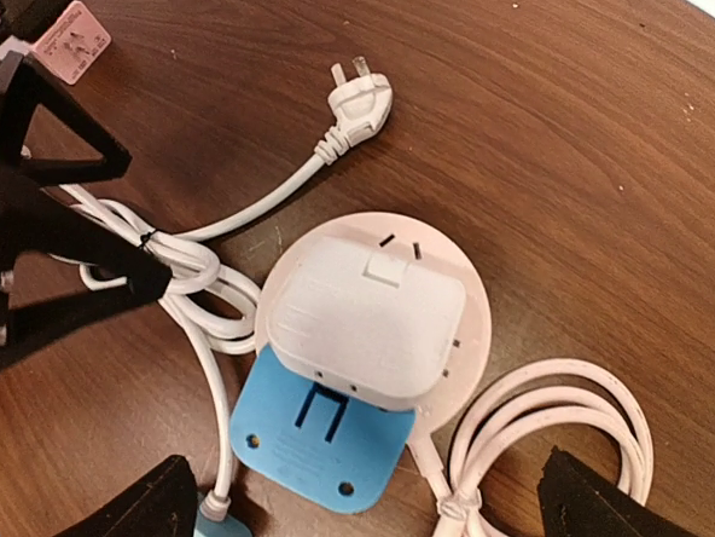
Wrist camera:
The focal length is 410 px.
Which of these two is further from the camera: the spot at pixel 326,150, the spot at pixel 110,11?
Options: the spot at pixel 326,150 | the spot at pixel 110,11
the spot at pixel 110,11
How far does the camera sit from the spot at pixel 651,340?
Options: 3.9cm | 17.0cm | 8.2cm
17.0cm
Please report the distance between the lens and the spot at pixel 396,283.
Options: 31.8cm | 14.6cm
14.6cm
